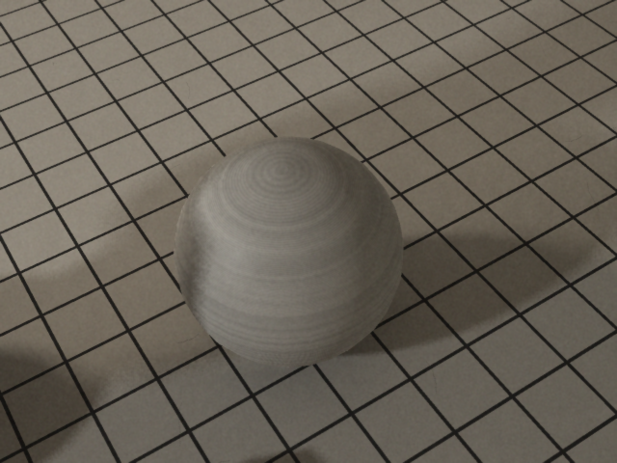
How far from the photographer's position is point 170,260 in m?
0.302

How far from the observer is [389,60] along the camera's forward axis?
1.213 feet

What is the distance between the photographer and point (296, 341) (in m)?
0.236

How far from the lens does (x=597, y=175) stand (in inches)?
12.63

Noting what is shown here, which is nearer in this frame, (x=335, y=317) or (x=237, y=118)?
(x=335, y=317)

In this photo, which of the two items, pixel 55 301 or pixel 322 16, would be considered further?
pixel 322 16

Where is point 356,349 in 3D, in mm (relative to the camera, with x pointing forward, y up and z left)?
(275, -37, -15)

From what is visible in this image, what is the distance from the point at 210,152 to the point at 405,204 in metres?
0.078

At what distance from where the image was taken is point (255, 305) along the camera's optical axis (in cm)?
23.0

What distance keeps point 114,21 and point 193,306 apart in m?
0.198

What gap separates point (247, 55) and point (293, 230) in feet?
0.553

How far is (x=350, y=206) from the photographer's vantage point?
233mm

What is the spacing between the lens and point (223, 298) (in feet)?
0.764

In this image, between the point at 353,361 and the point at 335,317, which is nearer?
the point at 335,317

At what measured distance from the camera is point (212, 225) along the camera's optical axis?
0.765 feet

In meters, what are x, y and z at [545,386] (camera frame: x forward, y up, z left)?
(0.264, -0.046, -0.071)

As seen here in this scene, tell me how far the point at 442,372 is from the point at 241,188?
0.285 ft
